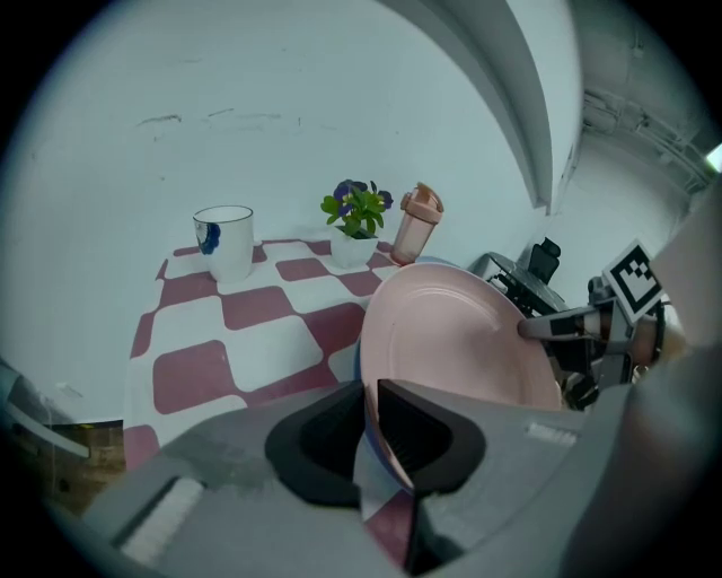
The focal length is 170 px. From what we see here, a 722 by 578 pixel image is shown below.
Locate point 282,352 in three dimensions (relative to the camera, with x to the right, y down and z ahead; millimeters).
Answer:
(-83, 62, 157)

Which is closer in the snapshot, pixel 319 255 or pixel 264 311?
pixel 264 311

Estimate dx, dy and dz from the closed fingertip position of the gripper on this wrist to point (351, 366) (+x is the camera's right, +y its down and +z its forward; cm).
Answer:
(-2.2, 2.4, 5.9)

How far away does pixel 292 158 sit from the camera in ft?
0.817

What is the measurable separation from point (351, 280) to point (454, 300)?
0.544ft

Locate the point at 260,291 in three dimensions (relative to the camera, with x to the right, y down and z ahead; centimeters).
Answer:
(-14.2, 0.0, 20.9)

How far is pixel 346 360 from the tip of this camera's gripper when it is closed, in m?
0.071

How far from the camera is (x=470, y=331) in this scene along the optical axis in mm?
190

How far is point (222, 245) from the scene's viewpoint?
16.1 centimetres

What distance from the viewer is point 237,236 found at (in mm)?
169

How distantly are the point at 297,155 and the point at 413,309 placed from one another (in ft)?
1.079

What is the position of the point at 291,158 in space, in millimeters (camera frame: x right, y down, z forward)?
(-132, -242, 248)

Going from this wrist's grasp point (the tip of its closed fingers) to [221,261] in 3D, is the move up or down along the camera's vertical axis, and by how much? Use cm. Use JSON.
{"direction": "up", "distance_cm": 9.1}

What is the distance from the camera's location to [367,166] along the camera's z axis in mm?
330

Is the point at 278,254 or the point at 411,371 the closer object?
the point at 411,371

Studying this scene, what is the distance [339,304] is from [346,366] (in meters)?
0.093

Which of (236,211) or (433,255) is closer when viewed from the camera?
(236,211)

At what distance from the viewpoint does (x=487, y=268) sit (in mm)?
1352

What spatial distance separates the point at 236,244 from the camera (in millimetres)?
174

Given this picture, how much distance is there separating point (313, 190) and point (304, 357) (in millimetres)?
313

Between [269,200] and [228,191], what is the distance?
76 millimetres

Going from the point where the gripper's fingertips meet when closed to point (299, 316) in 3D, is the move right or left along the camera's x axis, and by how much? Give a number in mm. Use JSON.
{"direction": "left", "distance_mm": 88}

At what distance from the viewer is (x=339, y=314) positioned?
22.2cm

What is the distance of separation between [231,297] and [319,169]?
0.921ft

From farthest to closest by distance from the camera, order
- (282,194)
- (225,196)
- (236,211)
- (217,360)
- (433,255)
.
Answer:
(433,255), (282,194), (225,196), (236,211), (217,360)

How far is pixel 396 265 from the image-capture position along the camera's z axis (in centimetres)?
39.4

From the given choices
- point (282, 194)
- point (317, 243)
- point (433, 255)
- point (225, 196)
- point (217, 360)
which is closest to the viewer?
point (217, 360)
